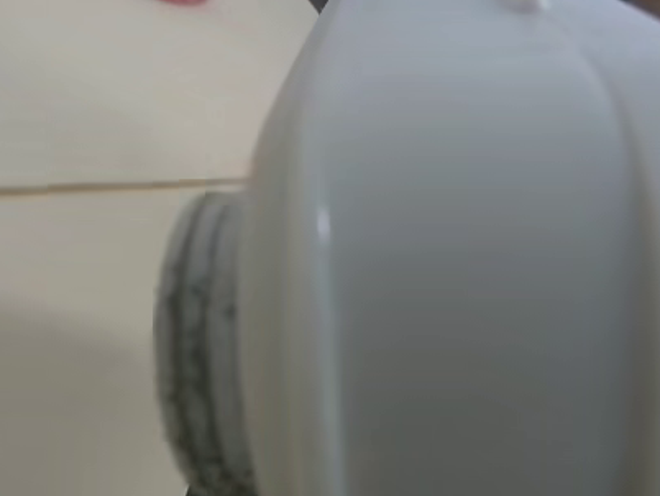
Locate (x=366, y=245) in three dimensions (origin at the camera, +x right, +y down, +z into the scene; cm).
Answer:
(0.4, 0.0, 6.8)

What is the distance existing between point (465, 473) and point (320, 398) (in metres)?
0.017

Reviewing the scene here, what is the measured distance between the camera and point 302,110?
77mm

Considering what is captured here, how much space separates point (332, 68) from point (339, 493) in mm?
51

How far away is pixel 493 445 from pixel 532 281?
0.057 ft

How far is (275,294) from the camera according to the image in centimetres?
7.0

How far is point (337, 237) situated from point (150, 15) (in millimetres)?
330

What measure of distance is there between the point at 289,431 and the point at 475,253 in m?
0.027

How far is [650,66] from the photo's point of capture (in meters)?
0.083

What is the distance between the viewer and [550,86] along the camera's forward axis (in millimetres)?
77

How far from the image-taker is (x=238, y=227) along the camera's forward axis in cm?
7.6

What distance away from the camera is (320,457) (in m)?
0.066

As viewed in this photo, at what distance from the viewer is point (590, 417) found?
63mm

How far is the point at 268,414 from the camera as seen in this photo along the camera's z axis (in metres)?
0.069

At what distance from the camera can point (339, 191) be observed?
70 millimetres

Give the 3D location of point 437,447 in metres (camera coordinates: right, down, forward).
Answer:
(0.011, 0.020, 0.065)

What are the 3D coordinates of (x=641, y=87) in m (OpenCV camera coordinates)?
(0.038, -0.020, 0.079)
